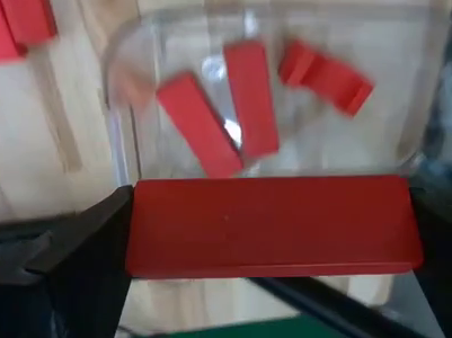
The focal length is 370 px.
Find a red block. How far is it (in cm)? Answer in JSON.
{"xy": [271, 224], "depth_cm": 9.5}
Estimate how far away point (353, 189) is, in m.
0.10
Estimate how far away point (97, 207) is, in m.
0.09
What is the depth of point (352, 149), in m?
0.33
